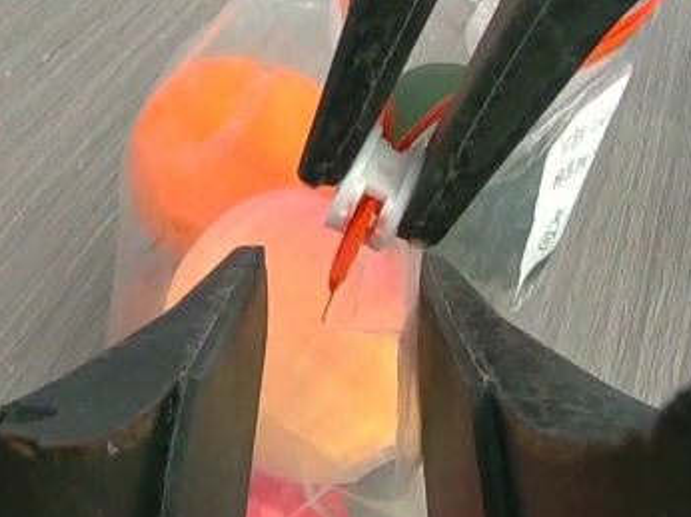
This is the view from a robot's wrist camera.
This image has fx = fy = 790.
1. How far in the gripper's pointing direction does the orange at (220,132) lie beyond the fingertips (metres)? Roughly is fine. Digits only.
0.09
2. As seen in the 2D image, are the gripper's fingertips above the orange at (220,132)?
no
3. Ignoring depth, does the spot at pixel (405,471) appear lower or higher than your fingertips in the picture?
lower
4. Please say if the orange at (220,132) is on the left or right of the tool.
left
